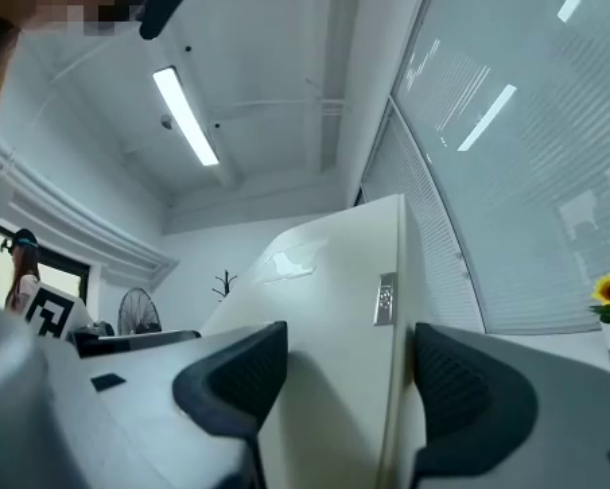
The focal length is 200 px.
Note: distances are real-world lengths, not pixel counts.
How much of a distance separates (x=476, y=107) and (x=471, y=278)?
0.726m

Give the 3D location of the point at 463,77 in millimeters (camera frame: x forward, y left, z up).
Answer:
(491, -600, 672)

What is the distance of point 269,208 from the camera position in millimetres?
3132

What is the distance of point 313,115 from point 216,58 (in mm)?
1243

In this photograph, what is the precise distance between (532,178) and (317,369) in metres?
0.756

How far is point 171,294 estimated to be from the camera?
107.50 inches

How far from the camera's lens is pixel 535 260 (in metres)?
0.388

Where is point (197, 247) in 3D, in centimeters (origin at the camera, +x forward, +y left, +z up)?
(294.7, 158.6, -5.5)

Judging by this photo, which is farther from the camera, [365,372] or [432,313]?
[432,313]

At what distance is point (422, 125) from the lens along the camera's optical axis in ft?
2.824

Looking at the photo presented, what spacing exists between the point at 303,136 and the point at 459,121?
244.7cm

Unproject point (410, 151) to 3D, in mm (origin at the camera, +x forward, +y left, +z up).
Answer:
(1044, -623, 569)

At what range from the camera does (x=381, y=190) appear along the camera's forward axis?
1.594 m

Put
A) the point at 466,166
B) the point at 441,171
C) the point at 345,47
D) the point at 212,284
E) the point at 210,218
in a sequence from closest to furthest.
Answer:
the point at 466,166 → the point at 441,171 → the point at 345,47 → the point at 212,284 → the point at 210,218

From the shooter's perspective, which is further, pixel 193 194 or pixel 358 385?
pixel 193 194

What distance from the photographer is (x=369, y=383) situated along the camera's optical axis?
75 mm

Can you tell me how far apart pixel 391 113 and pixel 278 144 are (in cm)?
196.6

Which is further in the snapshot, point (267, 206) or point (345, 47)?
point (267, 206)

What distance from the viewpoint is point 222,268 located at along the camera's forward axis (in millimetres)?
2790

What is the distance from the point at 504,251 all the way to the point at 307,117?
2.449 meters

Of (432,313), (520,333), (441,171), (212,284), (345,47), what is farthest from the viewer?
(212,284)

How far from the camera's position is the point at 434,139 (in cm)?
79.2

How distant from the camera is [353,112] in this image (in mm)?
1877
